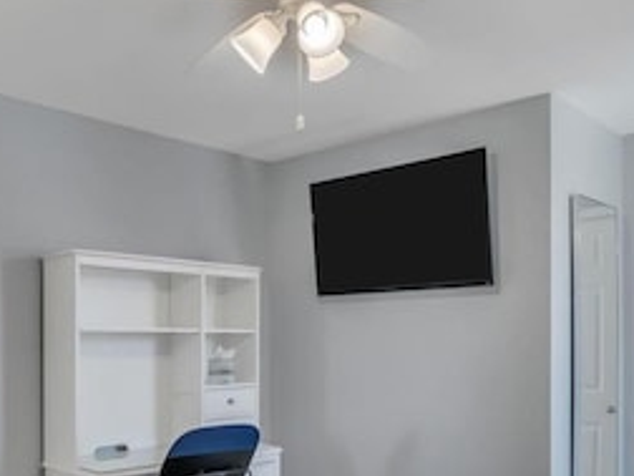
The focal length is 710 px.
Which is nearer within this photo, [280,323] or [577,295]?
[577,295]

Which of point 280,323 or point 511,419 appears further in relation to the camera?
point 280,323

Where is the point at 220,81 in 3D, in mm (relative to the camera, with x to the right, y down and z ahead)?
(-433, -666, 3289)

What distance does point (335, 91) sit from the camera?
11.3 feet

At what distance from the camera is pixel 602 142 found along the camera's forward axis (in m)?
3.91

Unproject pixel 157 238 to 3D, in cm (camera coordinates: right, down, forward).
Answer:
(-89, 2, 399)

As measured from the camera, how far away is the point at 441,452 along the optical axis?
3580 millimetres

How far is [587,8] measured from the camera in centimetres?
262

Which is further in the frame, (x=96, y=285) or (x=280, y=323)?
(x=280, y=323)

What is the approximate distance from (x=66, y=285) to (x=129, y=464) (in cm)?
89

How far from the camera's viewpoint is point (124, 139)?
3911mm

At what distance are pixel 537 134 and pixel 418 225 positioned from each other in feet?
2.34

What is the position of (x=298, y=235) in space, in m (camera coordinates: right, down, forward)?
(-0.12, 0.01, 4.43)

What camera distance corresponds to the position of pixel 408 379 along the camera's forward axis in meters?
3.79

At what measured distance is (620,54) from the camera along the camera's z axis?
302cm

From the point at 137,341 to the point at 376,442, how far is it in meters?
1.43

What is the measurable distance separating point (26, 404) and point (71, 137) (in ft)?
4.42

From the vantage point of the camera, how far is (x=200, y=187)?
14.0 feet

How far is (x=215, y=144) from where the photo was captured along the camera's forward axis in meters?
4.29

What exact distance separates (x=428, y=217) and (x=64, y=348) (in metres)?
1.92

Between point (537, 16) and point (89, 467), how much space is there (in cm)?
264
